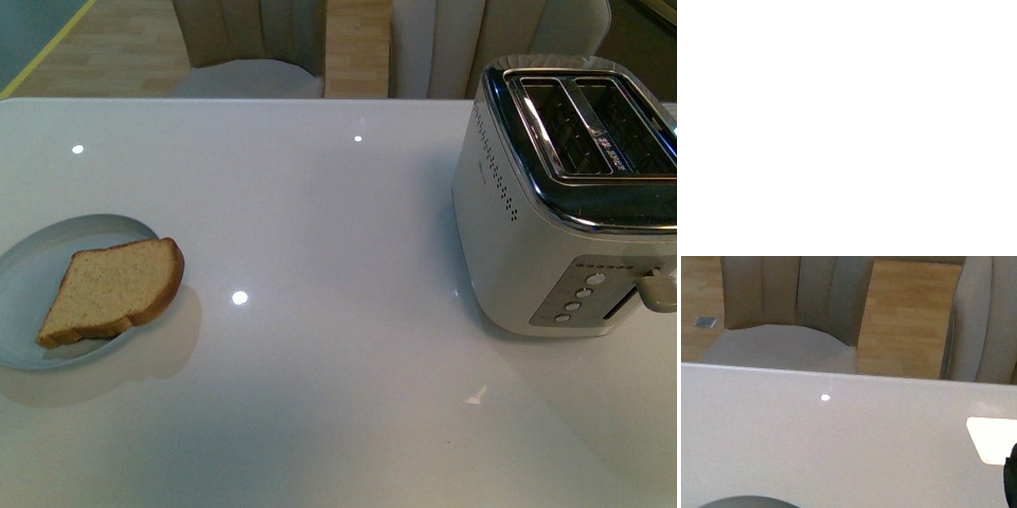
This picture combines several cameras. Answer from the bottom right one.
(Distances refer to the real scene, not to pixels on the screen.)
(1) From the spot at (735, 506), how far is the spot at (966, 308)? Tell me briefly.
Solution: Roughly 31.5 inches.
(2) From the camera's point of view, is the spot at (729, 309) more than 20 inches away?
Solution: Yes
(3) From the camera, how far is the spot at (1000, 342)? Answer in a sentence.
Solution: The depth is 47.2 inches.
